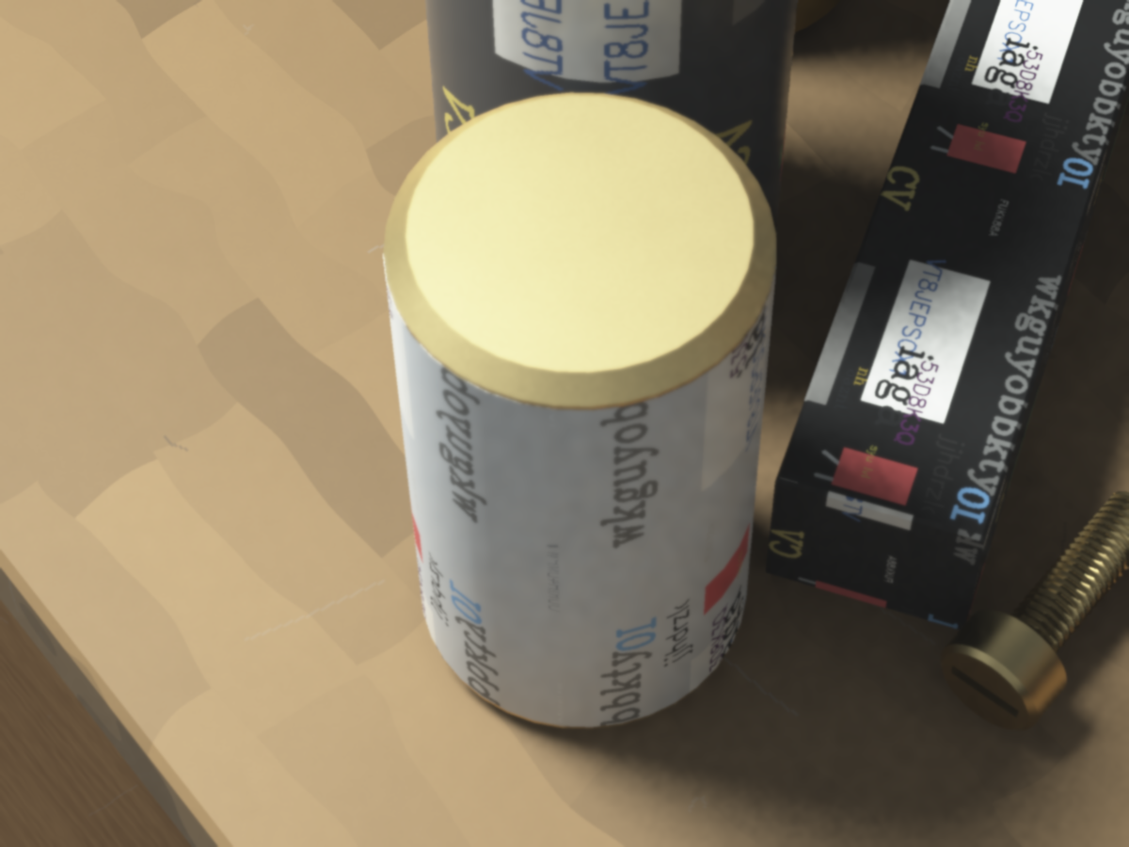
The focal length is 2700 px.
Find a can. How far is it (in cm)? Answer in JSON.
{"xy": [581, 400], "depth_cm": 43.5}
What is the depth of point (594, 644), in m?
0.501
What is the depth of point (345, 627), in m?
0.548
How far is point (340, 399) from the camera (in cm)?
57.9
